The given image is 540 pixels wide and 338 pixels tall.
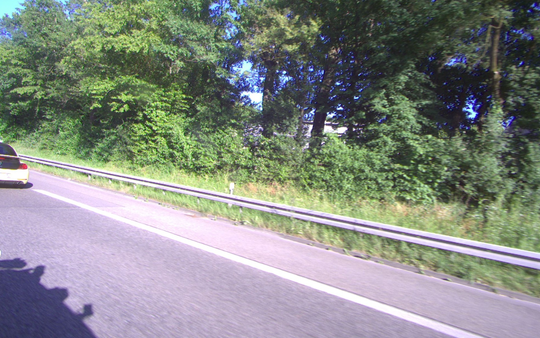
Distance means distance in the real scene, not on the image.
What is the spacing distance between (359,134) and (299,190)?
3845mm

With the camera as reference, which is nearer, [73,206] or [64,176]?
[73,206]

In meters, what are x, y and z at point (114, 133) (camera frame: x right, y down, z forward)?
(-10.86, -2.38, 20.03)

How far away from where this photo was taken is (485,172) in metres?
9.34

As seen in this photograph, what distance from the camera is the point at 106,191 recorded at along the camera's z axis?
13.1 meters

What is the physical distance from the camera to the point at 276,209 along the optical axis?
8.70 meters

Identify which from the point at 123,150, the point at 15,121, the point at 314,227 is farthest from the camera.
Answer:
the point at 15,121

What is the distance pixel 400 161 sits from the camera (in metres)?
11.3

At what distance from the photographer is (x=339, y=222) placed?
303 inches

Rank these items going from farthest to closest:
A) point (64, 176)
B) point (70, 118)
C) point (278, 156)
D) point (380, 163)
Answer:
point (70, 118) > point (64, 176) > point (278, 156) > point (380, 163)

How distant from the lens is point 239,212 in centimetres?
939

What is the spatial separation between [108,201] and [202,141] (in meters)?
7.03

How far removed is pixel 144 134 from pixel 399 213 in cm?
1447

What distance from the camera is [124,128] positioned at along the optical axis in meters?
19.6

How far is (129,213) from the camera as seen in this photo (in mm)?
8360

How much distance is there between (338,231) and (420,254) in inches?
82.9

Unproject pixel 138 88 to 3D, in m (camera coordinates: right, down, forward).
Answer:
(-7.42, -4.35, 16.34)

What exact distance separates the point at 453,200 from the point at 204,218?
863 centimetres

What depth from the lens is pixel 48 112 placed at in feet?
84.7

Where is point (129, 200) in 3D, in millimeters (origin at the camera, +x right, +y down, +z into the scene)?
(-5365, 1158, 10881)

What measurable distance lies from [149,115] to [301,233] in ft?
43.0

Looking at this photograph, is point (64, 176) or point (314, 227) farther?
point (64, 176)

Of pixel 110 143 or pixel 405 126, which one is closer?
pixel 405 126
